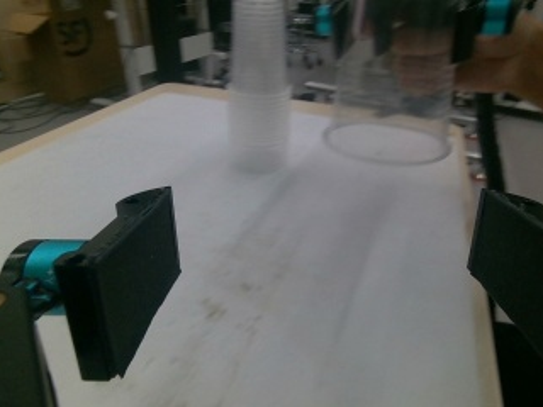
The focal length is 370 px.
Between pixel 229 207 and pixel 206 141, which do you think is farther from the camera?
pixel 206 141

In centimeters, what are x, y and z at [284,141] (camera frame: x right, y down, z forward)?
(1.5, -7.2, 42.7)

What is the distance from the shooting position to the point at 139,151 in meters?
0.48

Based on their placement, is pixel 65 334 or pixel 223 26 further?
pixel 223 26

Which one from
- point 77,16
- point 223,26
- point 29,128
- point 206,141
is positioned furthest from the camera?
point 223,26

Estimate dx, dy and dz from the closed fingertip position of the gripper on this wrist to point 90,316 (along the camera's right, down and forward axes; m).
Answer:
(-0.048, 0.013, -0.046)

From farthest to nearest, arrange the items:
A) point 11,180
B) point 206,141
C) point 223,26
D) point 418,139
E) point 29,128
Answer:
point 223,26 → point 29,128 → point 206,141 → point 11,180 → point 418,139

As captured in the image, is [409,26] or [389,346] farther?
[389,346]

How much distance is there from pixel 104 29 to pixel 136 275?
257.4 centimetres

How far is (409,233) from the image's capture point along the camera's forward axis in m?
0.34

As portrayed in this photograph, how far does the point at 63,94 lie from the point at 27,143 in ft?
6.70

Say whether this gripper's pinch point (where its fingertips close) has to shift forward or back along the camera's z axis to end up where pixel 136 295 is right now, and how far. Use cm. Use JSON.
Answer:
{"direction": "back", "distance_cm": 3.2}

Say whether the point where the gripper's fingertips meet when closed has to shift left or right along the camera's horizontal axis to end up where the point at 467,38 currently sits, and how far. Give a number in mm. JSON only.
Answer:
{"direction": "right", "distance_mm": 73}

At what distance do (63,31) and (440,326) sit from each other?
2.45m

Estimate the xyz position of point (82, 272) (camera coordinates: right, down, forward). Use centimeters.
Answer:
(-3.3, 1.2, 6.5)

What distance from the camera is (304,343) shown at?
0.788 feet

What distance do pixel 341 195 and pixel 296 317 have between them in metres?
0.18

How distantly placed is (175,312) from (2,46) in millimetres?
2597

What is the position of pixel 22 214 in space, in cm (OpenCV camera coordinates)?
(-23.3, 1.0, 35.6)

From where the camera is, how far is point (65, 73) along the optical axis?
216.2cm

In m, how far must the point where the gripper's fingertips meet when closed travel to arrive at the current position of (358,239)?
0.23

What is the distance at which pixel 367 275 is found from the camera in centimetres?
29.5

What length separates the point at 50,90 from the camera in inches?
90.08

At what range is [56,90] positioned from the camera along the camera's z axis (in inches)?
88.86

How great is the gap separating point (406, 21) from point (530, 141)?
2.31 meters

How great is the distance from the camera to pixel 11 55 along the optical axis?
220.7cm

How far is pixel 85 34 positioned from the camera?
7.111 ft
